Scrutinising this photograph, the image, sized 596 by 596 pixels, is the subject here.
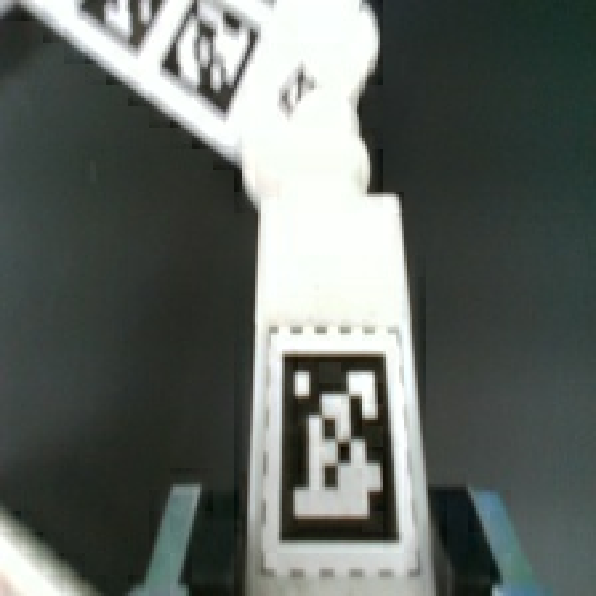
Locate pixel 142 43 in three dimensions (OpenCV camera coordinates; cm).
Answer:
(-9.5, -8.4, 25.2)

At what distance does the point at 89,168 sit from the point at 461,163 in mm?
210

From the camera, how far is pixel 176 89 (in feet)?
0.806

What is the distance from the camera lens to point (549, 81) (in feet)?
0.877

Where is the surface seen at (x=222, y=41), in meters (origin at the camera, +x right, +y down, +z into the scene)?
(-0.049, -0.086, 0.256)

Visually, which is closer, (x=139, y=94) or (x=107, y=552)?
(x=107, y=552)

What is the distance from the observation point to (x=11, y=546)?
0.179 metres

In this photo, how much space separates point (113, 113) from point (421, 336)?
185mm

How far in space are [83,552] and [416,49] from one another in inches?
9.41

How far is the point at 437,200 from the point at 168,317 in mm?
151

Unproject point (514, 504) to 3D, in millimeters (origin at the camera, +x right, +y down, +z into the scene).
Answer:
(101, 57, 201)

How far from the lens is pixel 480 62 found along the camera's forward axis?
0.267 metres

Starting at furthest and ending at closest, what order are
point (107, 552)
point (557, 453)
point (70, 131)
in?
point (70, 131)
point (557, 453)
point (107, 552)

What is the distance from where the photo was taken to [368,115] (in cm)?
25.1

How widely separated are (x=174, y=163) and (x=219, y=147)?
25 mm

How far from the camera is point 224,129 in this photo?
0.792 ft

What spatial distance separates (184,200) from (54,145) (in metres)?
0.074

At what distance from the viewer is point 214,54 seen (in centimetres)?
25.3

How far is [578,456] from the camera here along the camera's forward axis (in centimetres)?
20.9

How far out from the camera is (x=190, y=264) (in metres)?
0.219

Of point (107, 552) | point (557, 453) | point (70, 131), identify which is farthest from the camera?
point (70, 131)

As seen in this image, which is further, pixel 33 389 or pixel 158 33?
pixel 158 33

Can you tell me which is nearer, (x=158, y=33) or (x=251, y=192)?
(x=251, y=192)
